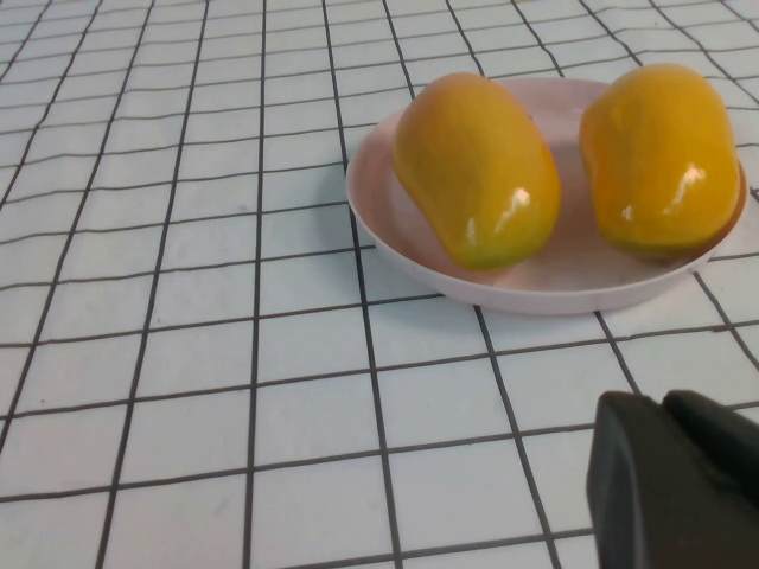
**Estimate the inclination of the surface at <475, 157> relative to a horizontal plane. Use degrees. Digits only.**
22

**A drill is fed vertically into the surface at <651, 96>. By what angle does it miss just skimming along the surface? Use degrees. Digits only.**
75

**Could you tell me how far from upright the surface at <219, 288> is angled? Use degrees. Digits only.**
90

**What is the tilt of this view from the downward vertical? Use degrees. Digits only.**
49

